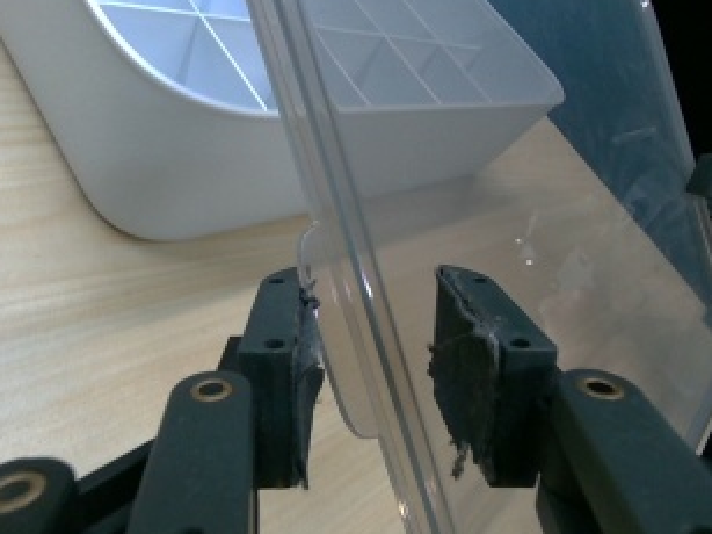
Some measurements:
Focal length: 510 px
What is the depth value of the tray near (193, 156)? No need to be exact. Maybe 16 cm.
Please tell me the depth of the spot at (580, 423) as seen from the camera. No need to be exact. 6 cm or so.
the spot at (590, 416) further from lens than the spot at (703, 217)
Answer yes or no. No
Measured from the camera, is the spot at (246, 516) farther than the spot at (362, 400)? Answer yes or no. No
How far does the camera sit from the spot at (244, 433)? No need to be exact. 6 cm or so.
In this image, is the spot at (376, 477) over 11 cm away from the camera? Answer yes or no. Yes
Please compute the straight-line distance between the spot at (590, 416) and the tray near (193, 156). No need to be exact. My estimate is 14 cm.
